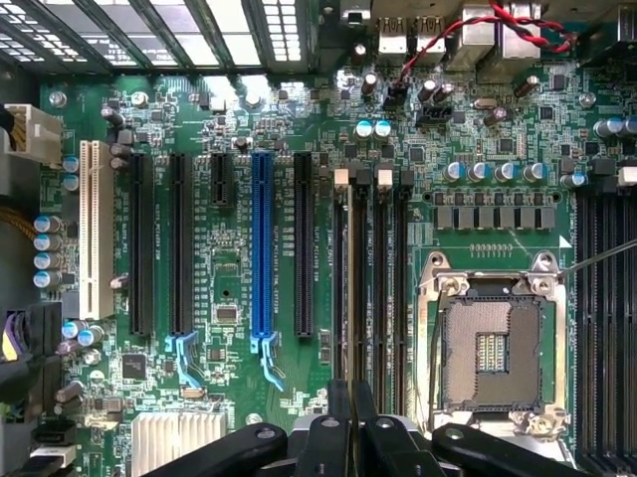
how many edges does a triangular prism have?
a triangular prism has nine edges.
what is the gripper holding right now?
a thin, upright stick of memory, by the look of it
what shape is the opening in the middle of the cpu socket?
it's a small rectangle, close to square.
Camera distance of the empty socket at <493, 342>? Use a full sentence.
The depth of the empty socket at <493, 342> is 7.8 inches.
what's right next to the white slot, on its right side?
a long black slot is just to the right of the white one.
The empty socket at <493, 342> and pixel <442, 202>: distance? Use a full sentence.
The Euclidean distance from the empty socket at <493, 342> to pixel <442, 202> measures 3.0 inches.
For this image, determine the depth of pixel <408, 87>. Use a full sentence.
From where the picture was taken, pixel <408, 87> is about 7.2 inches away.
